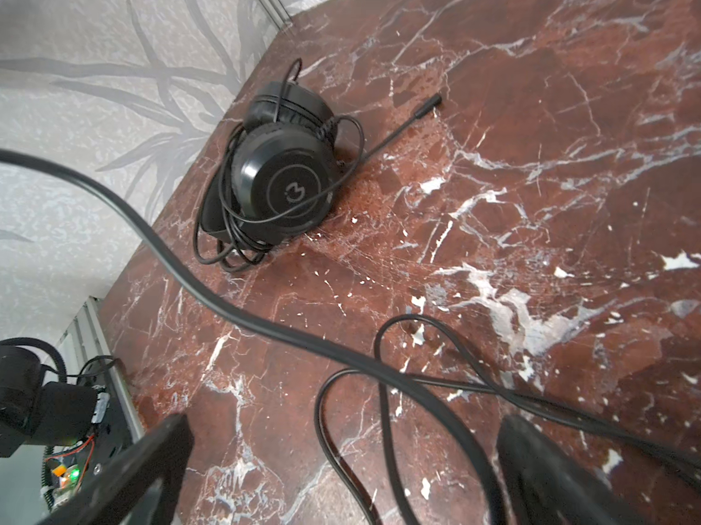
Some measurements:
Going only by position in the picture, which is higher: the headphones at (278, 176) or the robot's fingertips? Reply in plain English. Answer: In the picture, the headphones at (278, 176) appears higher than the robot's fingertips.
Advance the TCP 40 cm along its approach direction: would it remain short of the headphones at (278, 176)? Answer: Nope
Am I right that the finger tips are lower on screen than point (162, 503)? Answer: Nope.
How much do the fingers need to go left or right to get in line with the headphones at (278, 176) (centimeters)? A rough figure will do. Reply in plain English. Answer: With respect to the gripper tips, the lateral displacement of the headphones at (278, 176) is 5 cm left.
